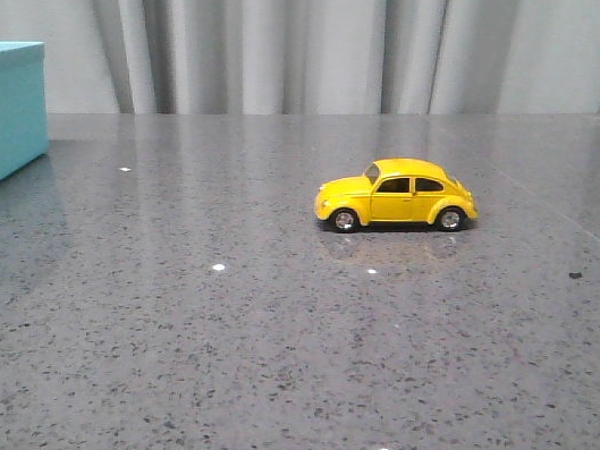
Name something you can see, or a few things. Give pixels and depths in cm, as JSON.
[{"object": "yellow toy beetle car", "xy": [402, 188], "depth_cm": 35.4}, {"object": "grey pleated curtain", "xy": [110, 51], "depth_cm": 78.9}]
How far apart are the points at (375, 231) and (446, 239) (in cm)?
4.5
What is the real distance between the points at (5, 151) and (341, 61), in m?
0.449
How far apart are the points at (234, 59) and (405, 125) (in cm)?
27.3
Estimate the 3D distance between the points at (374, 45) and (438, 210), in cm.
43.5
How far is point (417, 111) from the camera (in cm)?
75.0
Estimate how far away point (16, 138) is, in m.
0.479
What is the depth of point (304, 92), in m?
0.800
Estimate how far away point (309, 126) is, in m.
0.797
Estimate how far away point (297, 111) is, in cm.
82.8
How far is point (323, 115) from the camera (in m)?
0.769
